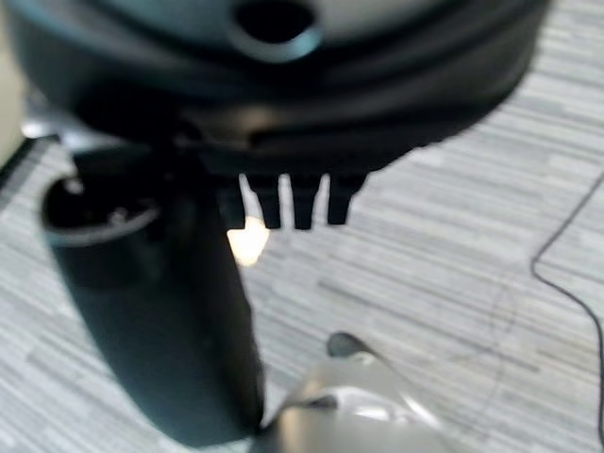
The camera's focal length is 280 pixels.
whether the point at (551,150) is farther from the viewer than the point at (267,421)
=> Yes
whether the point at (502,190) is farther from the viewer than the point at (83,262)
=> Yes
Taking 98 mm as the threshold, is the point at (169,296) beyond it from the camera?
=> No
